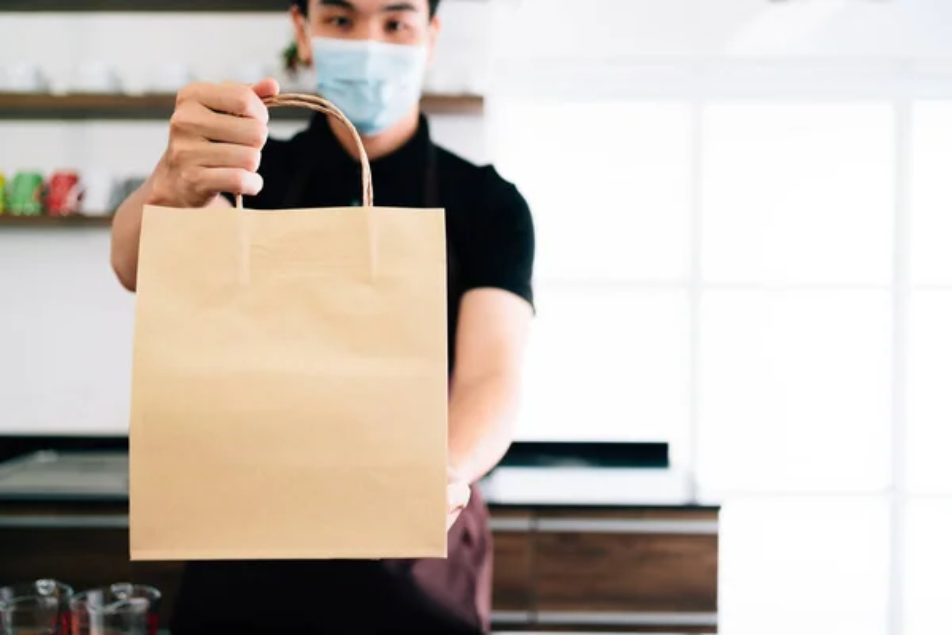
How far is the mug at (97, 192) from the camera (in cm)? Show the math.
Endpoints: (97, 168), (97, 215)
Real size: about 15.0 cm
Size in the image = 215 - 168 = 47 px
Focal length: about 780 px
Depth = focal length * real size / size in the image = 780 * 15.0 / 47 = 248.9 cm
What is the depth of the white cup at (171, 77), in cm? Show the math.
Endpoints: (149, 77), (193, 77)
Real size: about 13.7 cm
Size in the image = 193 - 149 = 44 px
Depth = focal length * real size / size in the image = 780 * 13.7 / 44 = 242.9 cm
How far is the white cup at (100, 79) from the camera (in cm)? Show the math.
Endpoints: (73, 85), (122, 85)
Real size: about 15.5 cm
Size in the image = 122 - 73 = 49 px
Depth = focal length * real size / size in the image = 780 * 15.5 / 49 = 246.7 cm
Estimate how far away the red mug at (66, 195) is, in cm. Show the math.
Endpoints: (64, 170), (64, 215)
Real size: about 14.6 cm
Size in the image = 215 - 170 = 45 px
Depth = focal length * real size / size in the image = 780 * 14.6 / 45 = 253.1 cm
